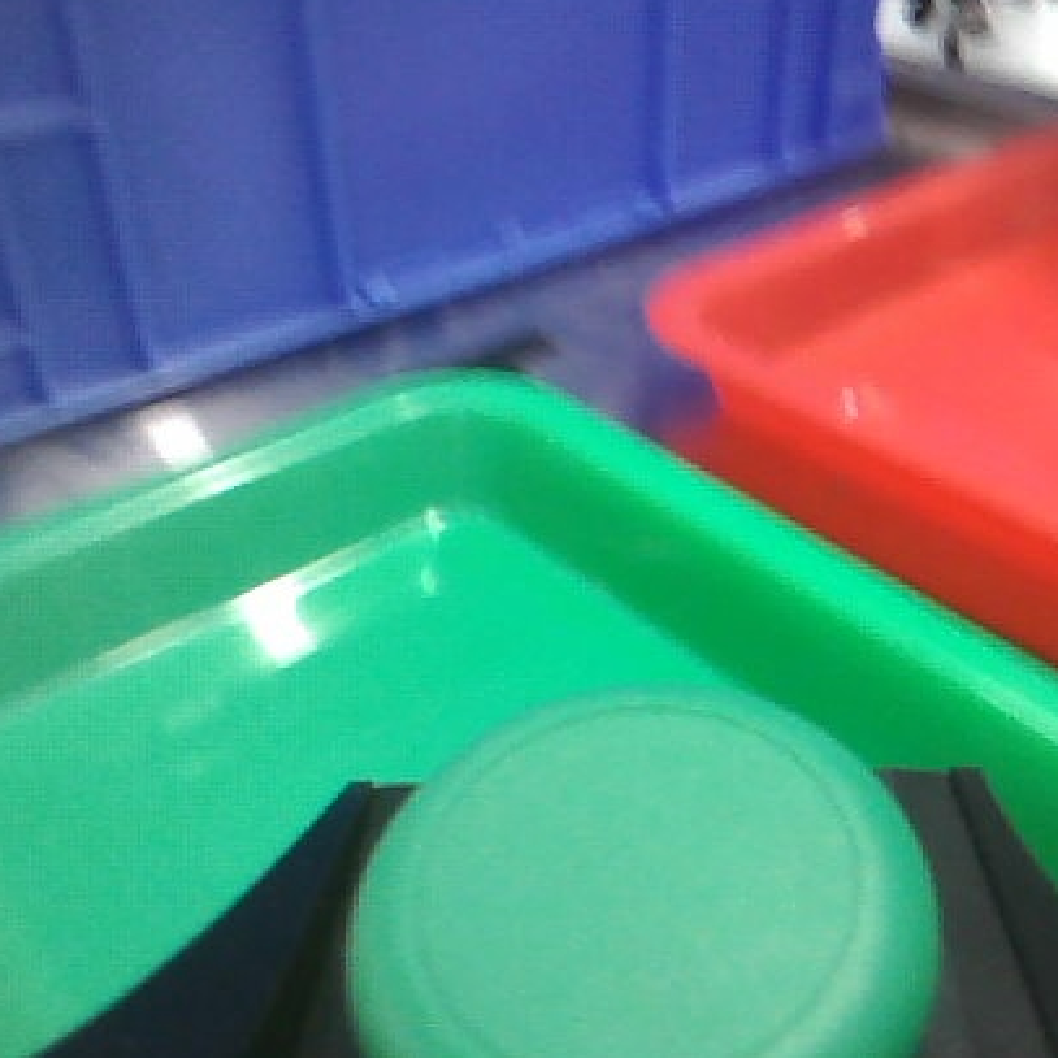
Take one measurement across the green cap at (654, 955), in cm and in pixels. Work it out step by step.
Physical span ≈ 3.5 cm
Opposite edges: (347, 955), (939, 955)
Apparent span = 939 − 347 = 592 px
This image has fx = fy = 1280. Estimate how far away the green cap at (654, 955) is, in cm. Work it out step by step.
Distance = focal length × physical span ÷ apparent span = 1280 × 3.5 ÷ 592 = 7.6 cm
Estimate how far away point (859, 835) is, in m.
0.080
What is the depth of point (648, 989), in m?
0.072
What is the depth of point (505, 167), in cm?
42.9
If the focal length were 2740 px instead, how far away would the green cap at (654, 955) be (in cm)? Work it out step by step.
Distance = focal length × physical span ÷ apparent span = 2740 × 3.5 ÷ 592 = 16.2 cm
